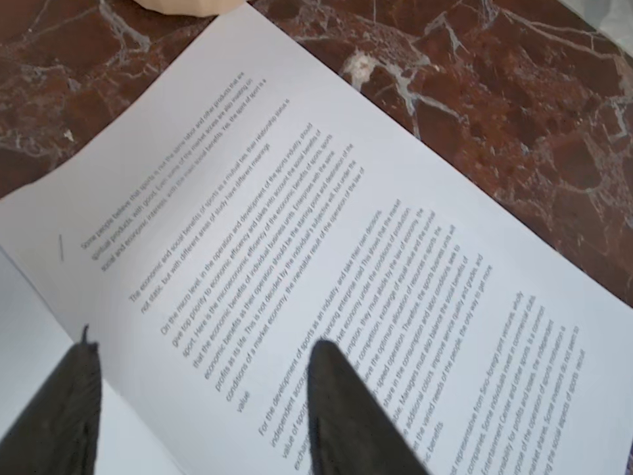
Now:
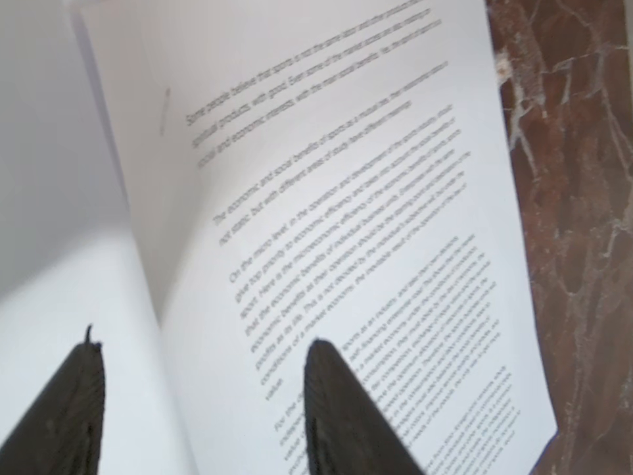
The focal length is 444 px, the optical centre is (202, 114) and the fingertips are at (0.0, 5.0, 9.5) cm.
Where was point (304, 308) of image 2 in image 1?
[245, 331]
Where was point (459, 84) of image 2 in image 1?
[309, 106]
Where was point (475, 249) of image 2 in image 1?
[408, 210]
